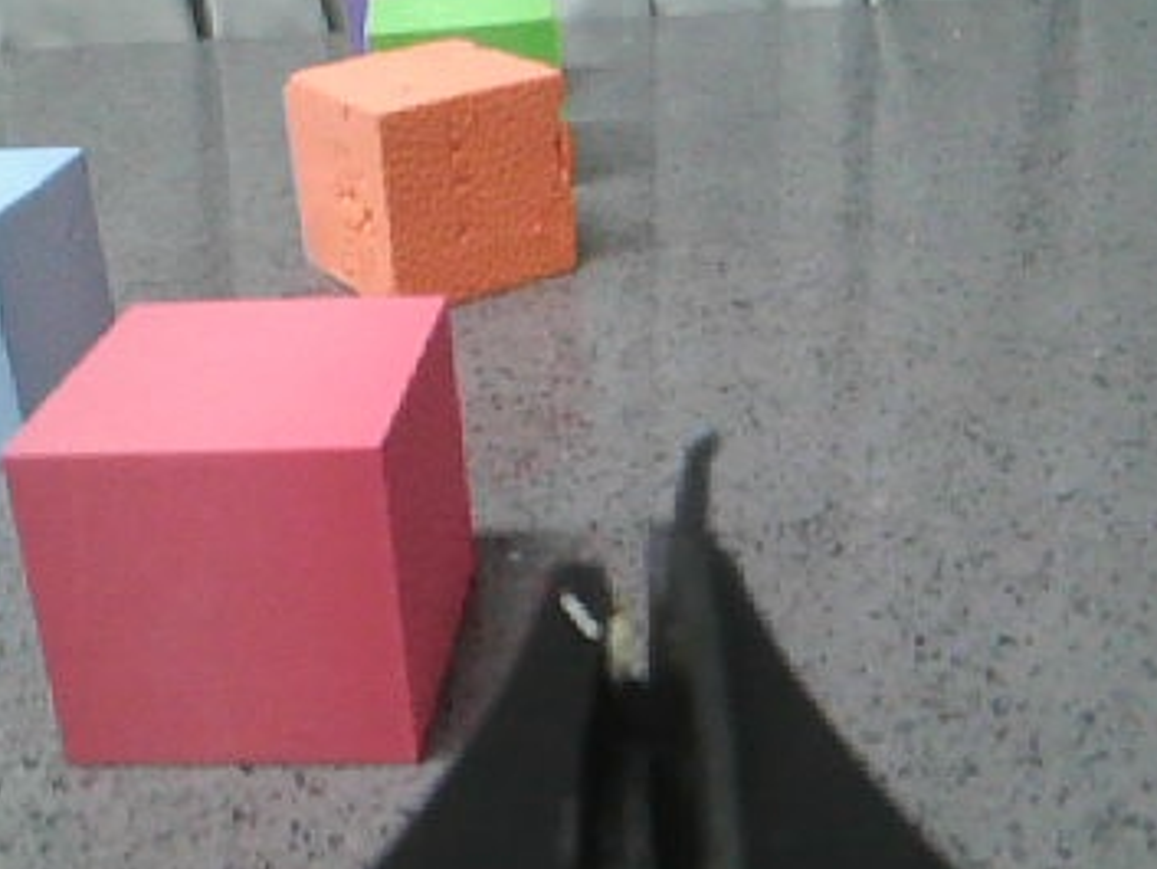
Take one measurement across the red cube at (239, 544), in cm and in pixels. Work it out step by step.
True size ≈ 8.2 cm
Edges: (239, 303), (239, 762)
Apparent size = 762 − 303 = 459 px
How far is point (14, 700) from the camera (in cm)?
29.8
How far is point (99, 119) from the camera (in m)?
0.668
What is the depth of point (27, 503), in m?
0.260
